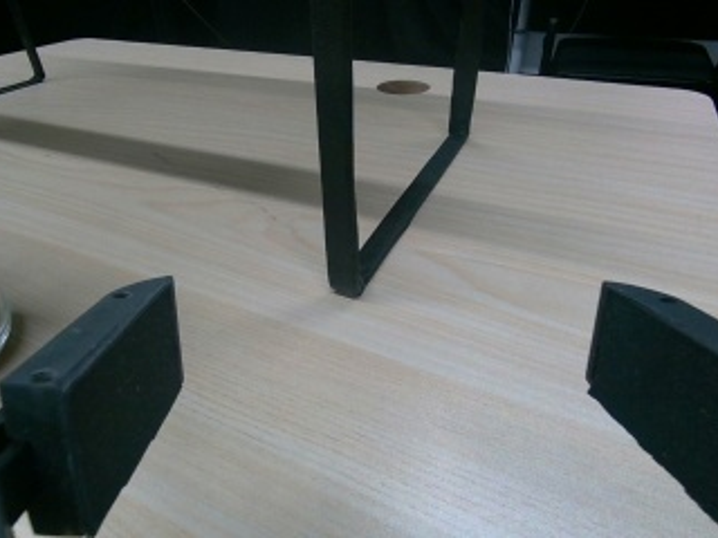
The distance between the lens and the spot at pixel (187,167) is 25 cm.
The distance from the camera to the spot at pixel (7,205) is 22 cm.
The depth of the spot at pixel (57,326) is 15 cm.
